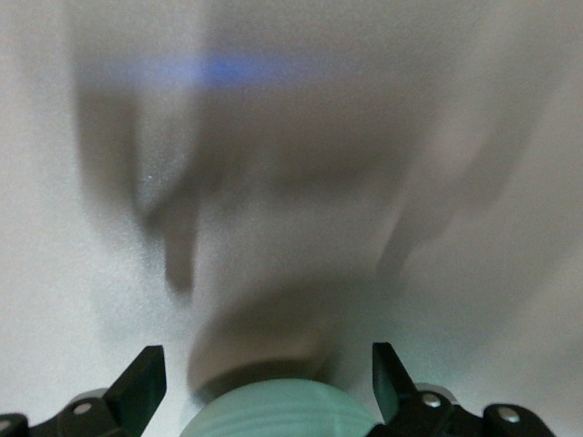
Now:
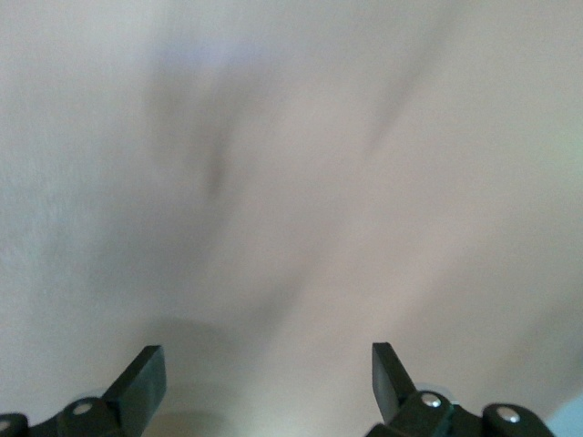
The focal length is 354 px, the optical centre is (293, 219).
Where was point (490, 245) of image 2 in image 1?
out of view
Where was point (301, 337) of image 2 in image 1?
[549, 144]
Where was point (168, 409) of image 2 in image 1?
[286, 301]
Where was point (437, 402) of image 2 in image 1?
on the gripper
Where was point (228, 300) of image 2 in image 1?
[388, 27]
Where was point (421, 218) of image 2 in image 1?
out of view
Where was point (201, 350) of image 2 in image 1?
[335, 177]
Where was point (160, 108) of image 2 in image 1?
out of view
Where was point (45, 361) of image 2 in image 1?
[48, 197]
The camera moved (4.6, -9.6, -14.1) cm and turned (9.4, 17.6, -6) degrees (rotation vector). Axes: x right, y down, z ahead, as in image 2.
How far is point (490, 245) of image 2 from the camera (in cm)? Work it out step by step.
In image 1: out of view, so can't triangulate
Depth by eye ≈ 31.6 cm
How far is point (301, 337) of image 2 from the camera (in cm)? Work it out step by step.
In image 1: (549, 144)
Lens distortion: small
With the camera's turn undone = (549, 144) rotated by (-9.4, -17.6, 6) degrees = (410, 228)
Disparity in x = 410 − 301 = 109 px
Pixels from centre = 410 − 293 = 117 px
Depth = (focal length × move right − pixels from centre × move ahead) ÷ disparity = (354 × 4.6 − 117 × (-14.1)) ÷ 109 = (1628.4 − (-1649.7)) ÷ 109 = 3278.1 ÷ 109 = 30.1 cm
